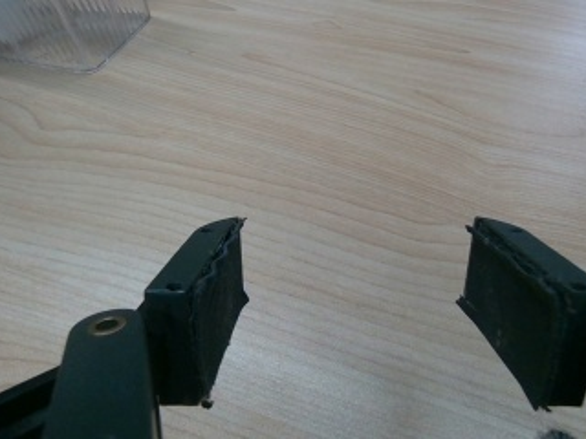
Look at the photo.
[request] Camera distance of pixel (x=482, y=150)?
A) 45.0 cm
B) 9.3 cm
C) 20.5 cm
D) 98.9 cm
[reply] C) 20.5 cm
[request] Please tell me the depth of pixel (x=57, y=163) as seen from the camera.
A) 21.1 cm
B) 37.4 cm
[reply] A) 21.1 cm
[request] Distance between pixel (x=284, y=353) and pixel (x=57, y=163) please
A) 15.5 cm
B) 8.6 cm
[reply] A) 15.5 cm
